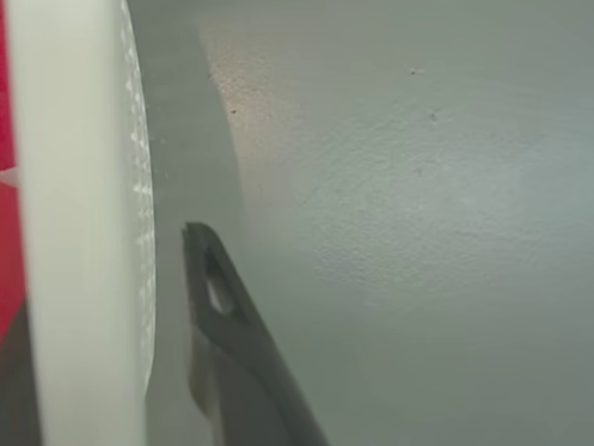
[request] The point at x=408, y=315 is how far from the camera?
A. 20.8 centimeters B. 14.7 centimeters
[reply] A
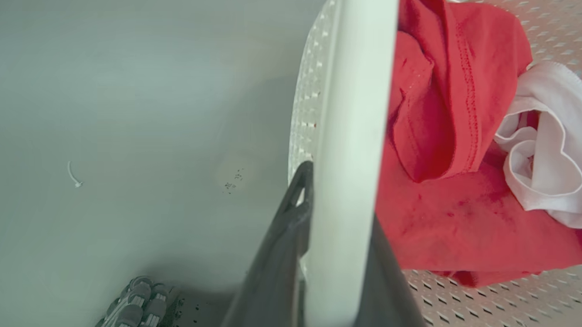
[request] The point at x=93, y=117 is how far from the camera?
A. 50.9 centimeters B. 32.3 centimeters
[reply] B
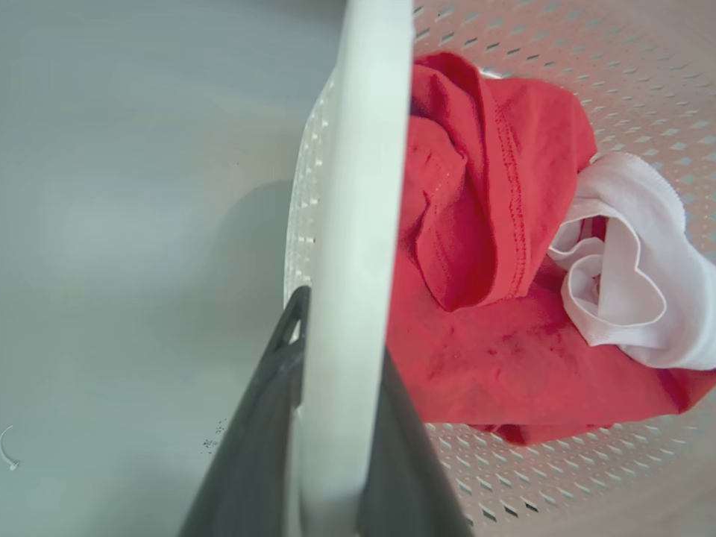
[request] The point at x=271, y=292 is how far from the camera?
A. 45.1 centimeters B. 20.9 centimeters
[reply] B
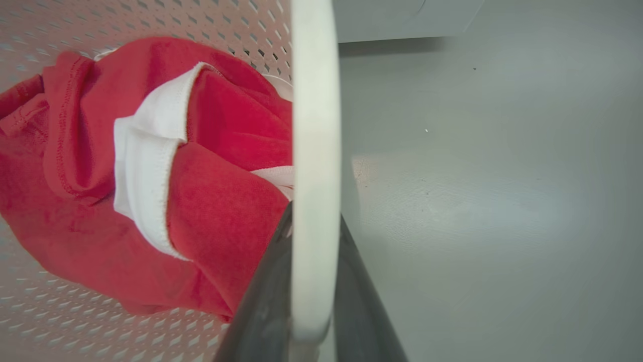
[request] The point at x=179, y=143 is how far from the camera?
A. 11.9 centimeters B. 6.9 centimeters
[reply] A
